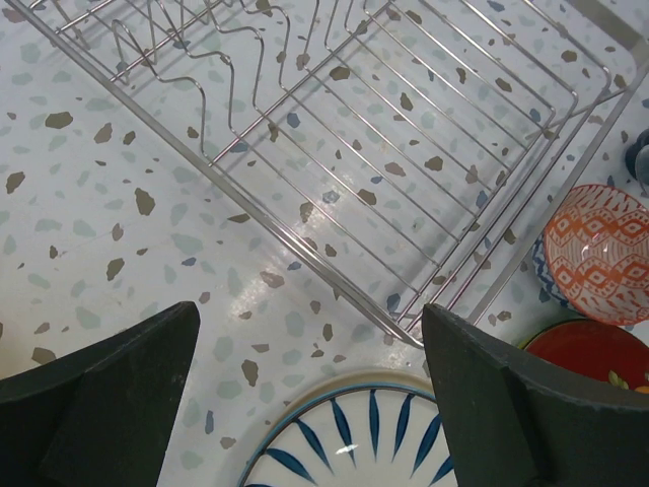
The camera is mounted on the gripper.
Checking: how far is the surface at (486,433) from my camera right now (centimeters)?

8.9 cm.

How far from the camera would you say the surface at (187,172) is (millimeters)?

About 337 mm from the camera.

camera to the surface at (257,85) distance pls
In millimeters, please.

Around 366 mm.

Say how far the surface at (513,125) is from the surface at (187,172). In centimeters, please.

My estimate is 32.4 cm.

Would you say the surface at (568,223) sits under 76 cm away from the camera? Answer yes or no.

yes

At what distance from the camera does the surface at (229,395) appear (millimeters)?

About 300 mm.

